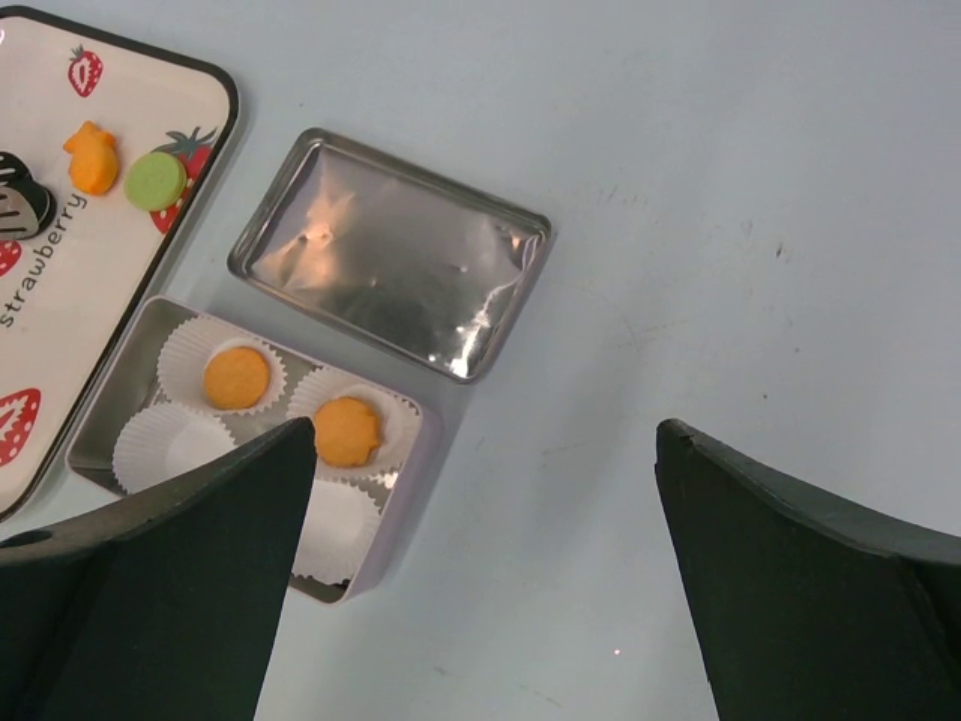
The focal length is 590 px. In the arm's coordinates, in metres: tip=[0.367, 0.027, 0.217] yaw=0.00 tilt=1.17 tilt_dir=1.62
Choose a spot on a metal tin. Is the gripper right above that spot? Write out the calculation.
Metal tin: pixel (401, 256)
Going straight down, the gripper lands at: (529, 487)
Error right in the picture ≈ -0.080 m
Error up in the picture ≈ 0.148 m
Picture right, in the arm's axes = (cos(yaw), sin(yaw)) = (cos(0.00), sin(0.00)) = (1.000, 0.000)
Picture up, in the arm's axes = (-sin(yaw), cos(yaw)) = (0.000, 1.000)
Move = error right · picture right + error up · picture up = -0.080 · (1.000, 0.000) + 0.148 · (0.000, 1.000) = (-0.080, 0.148) m
New position = tip + move = (0.367, 0.027) + (-0.080, 0.148) = (0.287, 0.175) m
Length of the move = √((-0.080)² + 0.148²) = 0.168 m
Lined up (within 0.02 m)? 0.168 ≥ 0.02, so no
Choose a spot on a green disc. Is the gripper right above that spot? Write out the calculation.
Green disc: pixel (155, 184)
Going straight down, the gripper lands at: (529, 487)
Error right in the picture ≈ -0.260 m
Error up in the picture ≈ 0.212 m
Picture right, in the arm's axes = (cos(yaw), sin(yaw)) = (cos(0.00), sin(0.00)) = (1.000, 0.000)
Picture up, in the arm's axes = (-sin(yaw), cos(yaw)) = (0.000, 1.000)
Move = error right · picture right + error up · picture up = -0.260 · (1.000, 0.000) + 0.212 · (0.000, 1.000) = (-0.260, 0.212) m
New position = tip + move = (0.367, 0.027) + (-0.260, 0.212) = (0.107, 0.239) m
Length of the move = √((-0.260)² + 0.212²) = 0.335 m
Lined up (within 0.02 m)? 0.335 ≥ 0.02, so no
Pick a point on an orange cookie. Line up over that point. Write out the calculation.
Orange cookie: pixel (346, 421)
Going straight down, the gripper lands at: (529, 487)
Error right in the picture ≈ -0.105 m
Error up in the picture ≈ 0.038 m
Picture right, in the arm's axes = (cos(yaw), sin(yaw)) = (cos(0.00), sin(0.00)) = (1.000, 0.000)
Picture up, in the arm's axes = (-sin(yaw), cos(yaw)) = (0.000, 1.000)
Move = error right · picture right + error up · picture up = -0.105 · (1.000, 0.000) + 0.038 · (0.000, 1.000) = (-0.105, 0.038) m
New position = tip + move = (0.367, 0.027) + (-0.105, 0.038) = (0.262, 0.065) m
Length of the move = √((-0.105)² + 0.038²) = 0.112 m
Already lined up (within 0.02 m)? 0.112 ≥ 0.02, so no
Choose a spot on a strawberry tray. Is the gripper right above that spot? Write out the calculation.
Strawberry tray: pixel (75, 281)
Going straight down, the gripper lands at: (529, 487)
Error right in the picture ≈ -0.320 m
Error up in the picture ≈ 0.146 m
Picture right, in the arm's axes = (cos(yaw), sin(yaw)) = (cos(0.00), sin(0.00)) = (1.000, 0.000)
Picture up, in the arm's axes = (-sin(yaw), cos(yaw)) = (0.000, 1.000)
Move = error right · picture right + error up · picture up = -0.320 · (1.000, 0.000) + 0.146 · (0.000, 1.000) = (-0.320, 0.146) m
New position = tip + move = (0.367, 0.027) + (-0.320, 0.146) = (0.047, 0.173) m
Length of the move = √((-0.320)² + 0.146²) = 0.352 m
Lined up (within 0.02 m)? 0.352 ≥ 0.02, so no
